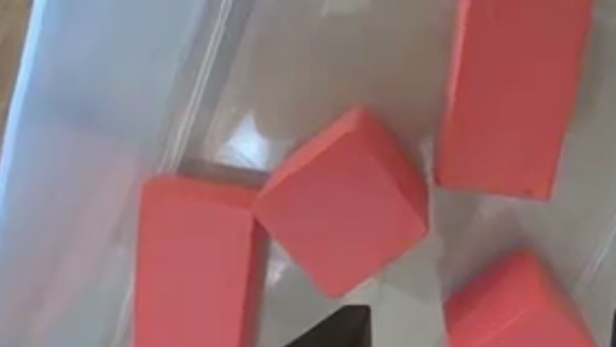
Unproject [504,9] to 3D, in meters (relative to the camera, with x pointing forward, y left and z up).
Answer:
(0.156, -0.044, 0.036)

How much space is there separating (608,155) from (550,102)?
1.42 inches

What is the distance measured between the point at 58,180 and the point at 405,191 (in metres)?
0.099

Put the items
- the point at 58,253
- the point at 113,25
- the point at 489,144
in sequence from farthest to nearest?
the point at 58,253, the point at 113,25, the point at 489,144

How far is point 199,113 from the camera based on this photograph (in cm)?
19.6

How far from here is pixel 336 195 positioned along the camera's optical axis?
16.1cm

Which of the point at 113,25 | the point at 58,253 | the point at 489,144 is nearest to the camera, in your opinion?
the point at 489,144

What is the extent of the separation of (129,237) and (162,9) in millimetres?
63

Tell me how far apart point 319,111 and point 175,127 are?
3.8cm

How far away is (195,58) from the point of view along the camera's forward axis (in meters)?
0.192

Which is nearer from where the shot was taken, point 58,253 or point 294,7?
point 294,7

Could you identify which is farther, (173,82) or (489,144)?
(173,82)

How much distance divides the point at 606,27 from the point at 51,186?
15.3 centimetres

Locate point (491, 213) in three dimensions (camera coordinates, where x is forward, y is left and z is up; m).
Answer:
(0.193, -0.051, -0.011)

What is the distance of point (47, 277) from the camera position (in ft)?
0.709

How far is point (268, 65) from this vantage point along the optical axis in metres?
0.190

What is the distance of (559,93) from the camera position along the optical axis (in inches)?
6.31

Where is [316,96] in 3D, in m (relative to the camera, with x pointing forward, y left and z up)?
(0.191, -0.003, 0.020)

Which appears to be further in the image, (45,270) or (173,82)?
(45,270)

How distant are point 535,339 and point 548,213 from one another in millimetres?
41

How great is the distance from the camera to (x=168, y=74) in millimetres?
194

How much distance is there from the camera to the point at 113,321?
0.218m

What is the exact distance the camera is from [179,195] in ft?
0.598
